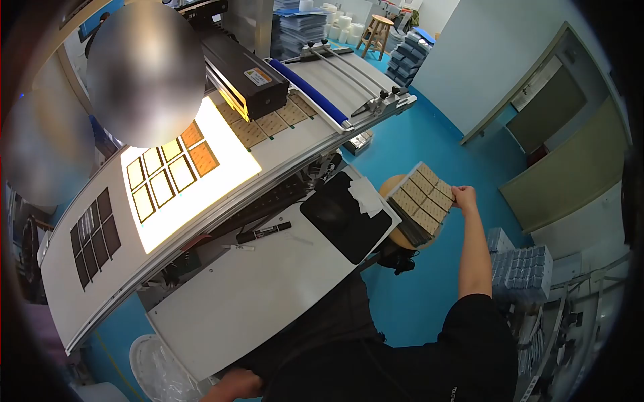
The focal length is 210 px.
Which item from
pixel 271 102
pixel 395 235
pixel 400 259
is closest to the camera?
pixel 271 102

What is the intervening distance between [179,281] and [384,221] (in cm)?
61.0

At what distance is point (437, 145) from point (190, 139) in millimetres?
2328

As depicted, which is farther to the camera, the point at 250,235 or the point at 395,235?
the point at 395,235

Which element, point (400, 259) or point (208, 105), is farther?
point (400, 259)

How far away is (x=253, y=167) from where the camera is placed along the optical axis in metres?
0.38

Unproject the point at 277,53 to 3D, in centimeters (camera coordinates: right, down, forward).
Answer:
(-43.4, -128.2, 144.8)

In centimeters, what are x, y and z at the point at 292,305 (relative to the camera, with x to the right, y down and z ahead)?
(-9.0, 27.6, 48.0)

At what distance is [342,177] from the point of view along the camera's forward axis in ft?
1.98

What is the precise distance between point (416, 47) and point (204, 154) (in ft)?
8.28

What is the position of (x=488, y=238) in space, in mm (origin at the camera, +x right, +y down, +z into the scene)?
(1561, 382, 1520)

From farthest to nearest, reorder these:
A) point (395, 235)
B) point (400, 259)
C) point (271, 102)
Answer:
point (400, 259) → point (395, 235) → point (271, 102)

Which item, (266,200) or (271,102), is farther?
(266,200)

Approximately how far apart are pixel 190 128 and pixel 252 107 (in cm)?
21.2

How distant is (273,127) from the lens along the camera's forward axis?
0.43 metres

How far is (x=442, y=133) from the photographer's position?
1.97 metres

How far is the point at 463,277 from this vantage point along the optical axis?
399mm

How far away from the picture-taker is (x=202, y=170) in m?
0.36

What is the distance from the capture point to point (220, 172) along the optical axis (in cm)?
36.6

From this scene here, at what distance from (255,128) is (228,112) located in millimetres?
95

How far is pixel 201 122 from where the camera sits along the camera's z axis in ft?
1.32

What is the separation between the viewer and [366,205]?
0.58m

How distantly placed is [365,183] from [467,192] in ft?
1.15
